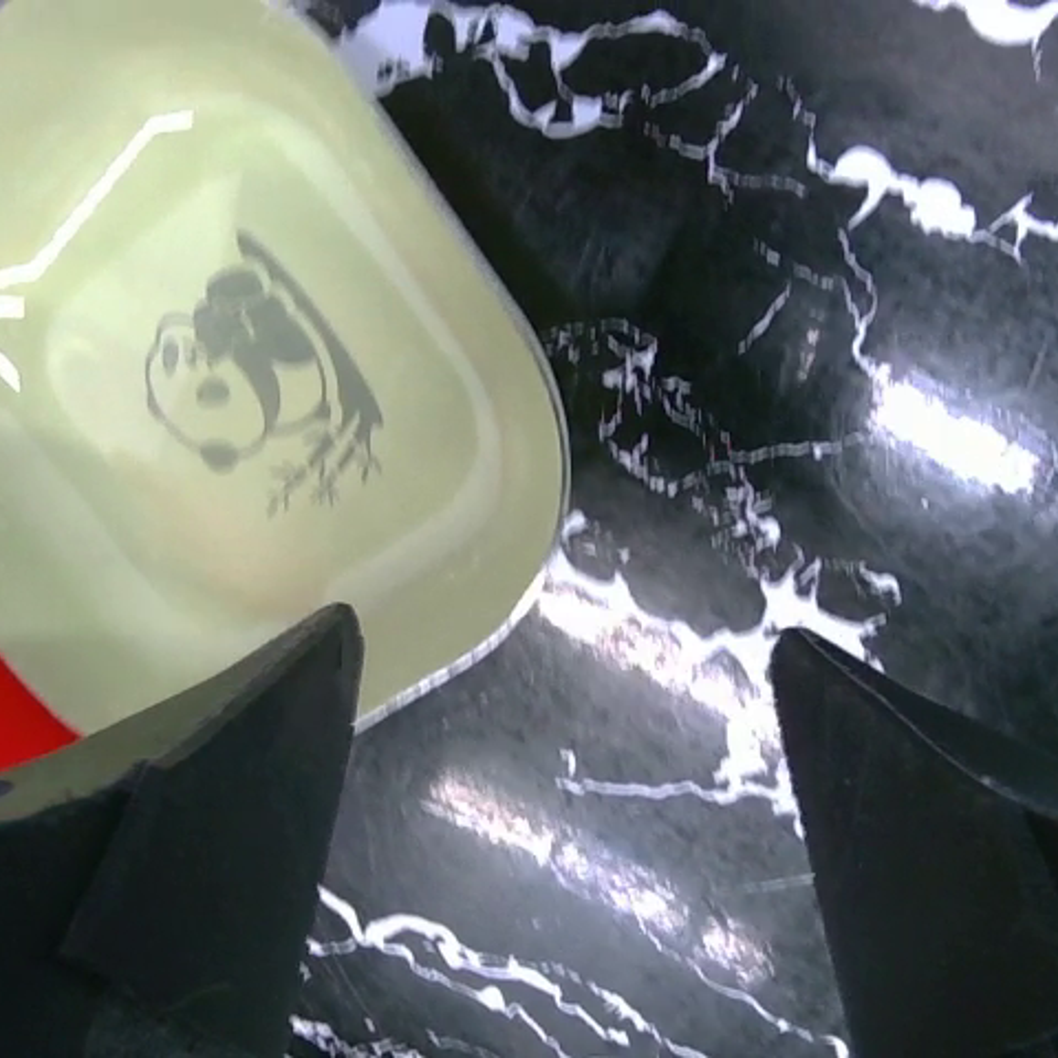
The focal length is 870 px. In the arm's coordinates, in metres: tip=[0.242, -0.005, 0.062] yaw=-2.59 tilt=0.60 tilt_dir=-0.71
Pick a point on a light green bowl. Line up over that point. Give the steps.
Light green bowl: pixel (208, 378)
Where the gripper would land: (608, 555)
Error right in the image: about -0.094 m
Error up in the image: about 0.040 m
Image right, in the arm's axes = (cos(yaw), sin(yaw)) = (cos(-2.59), sin(-2.59)) = (-0.852, -0.524)
Image up, in the arm's axes = (-sin(yaw), cos(yaw)) = (0.524, -0.852)
Move = error right * image right + error up * image up = -0.094 * (-0.852, -0.524) + 0.040 * (0.524, -0.852) = (0.101, 0.015) m
New position = tip + move = (0.242, -0.005) + (0.101, 0.015) = (0.343, 0.010) m
Distance to move = sqrt(0.101^2 + 0.015^2) = 0.102 m
Lined up to begin with (within 0.02 m)? 0.102 >= 0.02, so no
